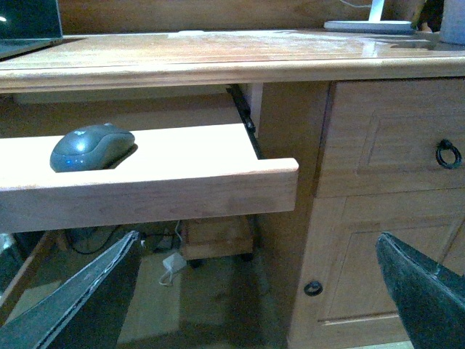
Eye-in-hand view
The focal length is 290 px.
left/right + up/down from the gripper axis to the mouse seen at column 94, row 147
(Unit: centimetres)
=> 14.2 centimetres to the left and 4.4 centimetres down
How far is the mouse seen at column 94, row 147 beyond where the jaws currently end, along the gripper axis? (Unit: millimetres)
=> 179 millimetres
